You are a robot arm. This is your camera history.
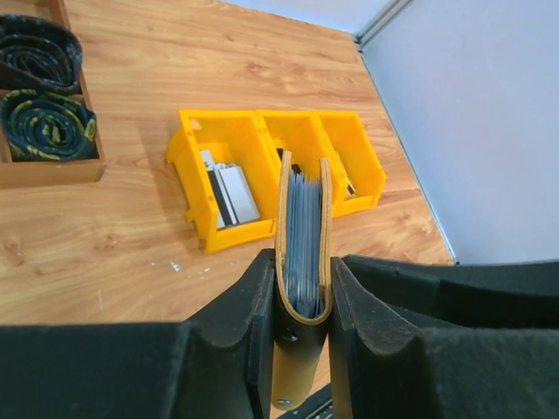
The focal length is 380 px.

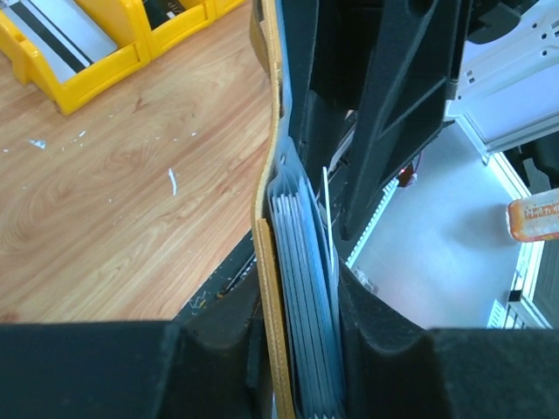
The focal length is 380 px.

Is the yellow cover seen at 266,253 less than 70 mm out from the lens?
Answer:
no
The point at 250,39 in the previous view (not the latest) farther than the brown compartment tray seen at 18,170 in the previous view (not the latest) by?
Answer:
342 mm
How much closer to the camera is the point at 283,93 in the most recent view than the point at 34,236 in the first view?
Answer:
310 mm
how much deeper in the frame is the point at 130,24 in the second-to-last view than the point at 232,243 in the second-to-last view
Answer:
79 mm
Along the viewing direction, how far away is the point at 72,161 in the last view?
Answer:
414 mm
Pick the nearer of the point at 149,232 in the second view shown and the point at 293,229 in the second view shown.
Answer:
the point at 293,229 in the second view shown
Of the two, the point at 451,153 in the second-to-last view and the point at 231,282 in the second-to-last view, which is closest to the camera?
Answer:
the point at 231,282 in the second-to-last view
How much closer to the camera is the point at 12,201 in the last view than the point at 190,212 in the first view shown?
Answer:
126 mm
